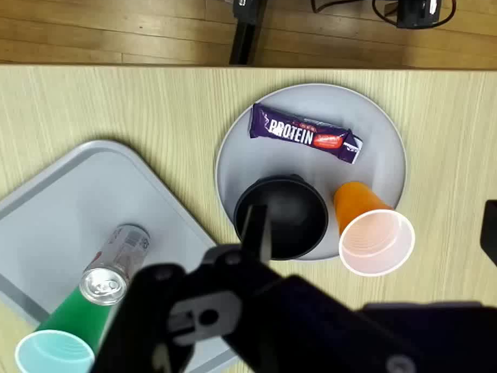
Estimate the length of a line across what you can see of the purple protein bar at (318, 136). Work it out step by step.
True size ≈ 15.0 cm
Edge pixels: (249, 119), (361, 147)
Size in pixels = √((361 - 249)² + (147 - 119)²) = 115 px
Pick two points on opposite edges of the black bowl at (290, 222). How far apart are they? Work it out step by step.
True size ≈ 11.9 cm
Edge pixels: (245, 191), (321, 240)
Size in pixels = √((321 - 245)² + (240 - 191)²) = 90 px
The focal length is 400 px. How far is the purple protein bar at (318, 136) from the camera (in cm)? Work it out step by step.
Distance from the camera = focal length · true size / size in pixels = 400 · 15.0 / 115 = 52.2 cm
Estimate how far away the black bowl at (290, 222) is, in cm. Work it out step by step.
Distance from the camera = focal length · true size / size in pixels = 400 · 11.9 / 90 = 52.9 cm
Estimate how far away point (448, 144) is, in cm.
55.2
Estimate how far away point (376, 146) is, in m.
0.544
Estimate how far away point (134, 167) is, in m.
0.529
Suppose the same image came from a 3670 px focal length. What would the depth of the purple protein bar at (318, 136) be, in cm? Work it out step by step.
Distance from the camera = focal length · true size / size in pixels = 3670 · 15.0 / 115 = 478.7 cm
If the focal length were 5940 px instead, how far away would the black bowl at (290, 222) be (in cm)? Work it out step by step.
Distance from the camera = focal length · true size / size in pixels = 5940 · 11.9 / 90 = 785.4 cm
